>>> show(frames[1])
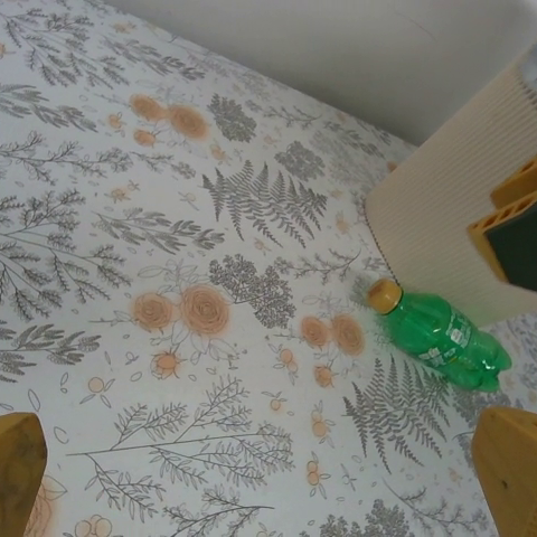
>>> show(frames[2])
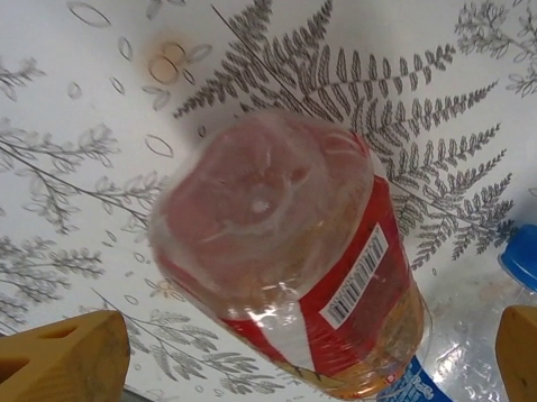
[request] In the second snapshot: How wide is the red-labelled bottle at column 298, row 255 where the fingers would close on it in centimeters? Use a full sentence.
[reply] The breadth of the red-labelled bottle at column 298, row 255 is about 5.2 cm.
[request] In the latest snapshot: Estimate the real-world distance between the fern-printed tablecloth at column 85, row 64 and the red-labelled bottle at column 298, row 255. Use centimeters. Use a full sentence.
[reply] The straight-line distance between the fern-printed tablecloth at column 85, row 64 and the red-labelled bottle at column 298, row 255 is 8.8 cm.
